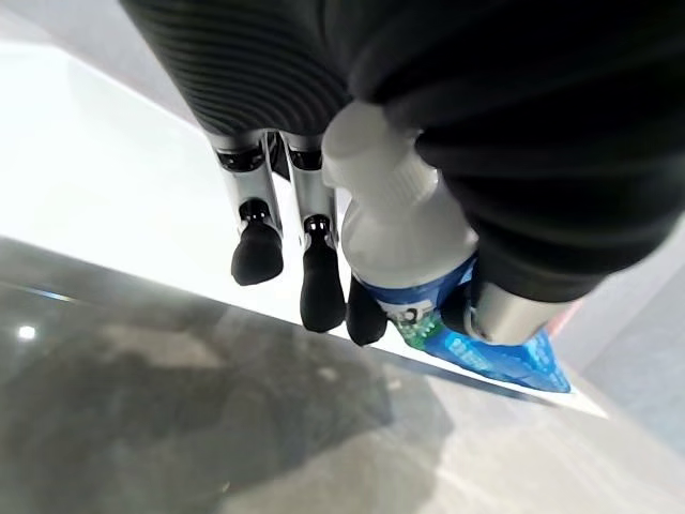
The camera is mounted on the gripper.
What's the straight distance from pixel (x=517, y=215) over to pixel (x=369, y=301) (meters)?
Measured point to point, pixel (x=517, y=215) and pixel (x=369, y=301) are 0.068 meters apart.
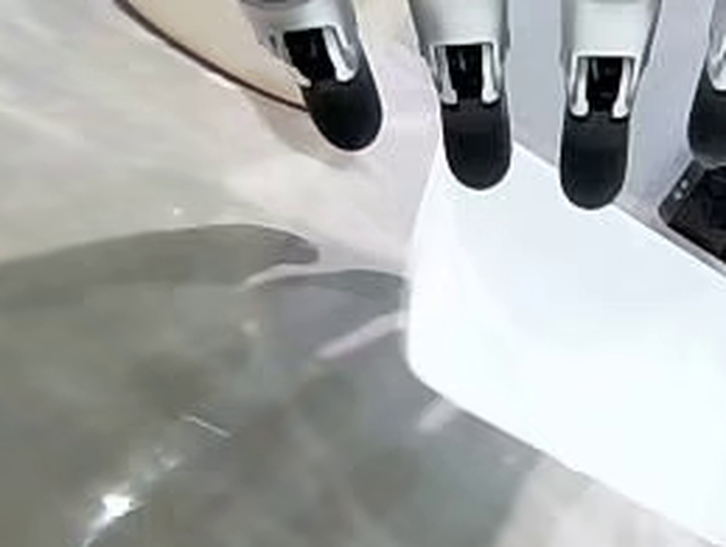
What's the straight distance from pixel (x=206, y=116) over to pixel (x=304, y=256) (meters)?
Measured point to point, pixel (x=206, y=116) and pixel (x=304, y=256) are 0.059 meters apart.
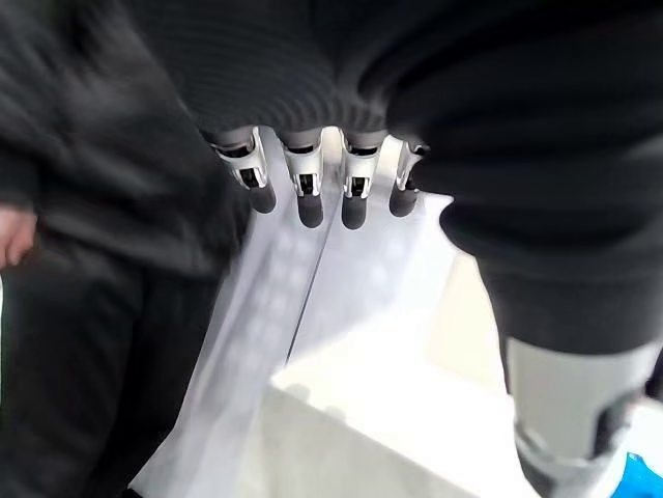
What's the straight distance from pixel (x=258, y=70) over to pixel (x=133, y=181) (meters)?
Measured point to point, pixel (x=258, y=70) and pixel (x=133, y=181) are 0.442 meters apart.
